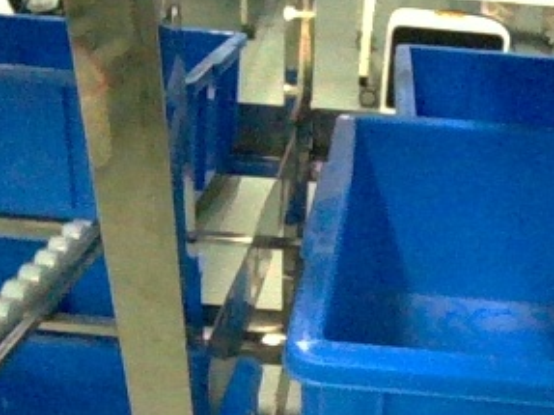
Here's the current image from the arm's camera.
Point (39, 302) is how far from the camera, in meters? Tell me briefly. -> The range from the camera to point (39, 302) is 0.782m.
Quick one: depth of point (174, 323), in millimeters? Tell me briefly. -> The camera sees point (174, 323) at a depth of 418mm.
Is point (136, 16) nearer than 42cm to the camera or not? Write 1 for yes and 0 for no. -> 1
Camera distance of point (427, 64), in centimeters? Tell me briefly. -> From the lens, point (427, 64) is about 112.5cm away.
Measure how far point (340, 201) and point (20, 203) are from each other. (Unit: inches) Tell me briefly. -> Measured point to point, point (340, 201) and point (20, 203) are 20.9in apart.
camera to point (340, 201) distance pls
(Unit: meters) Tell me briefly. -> In this image, the depth of point (340, 201) is roughly 0.512m.
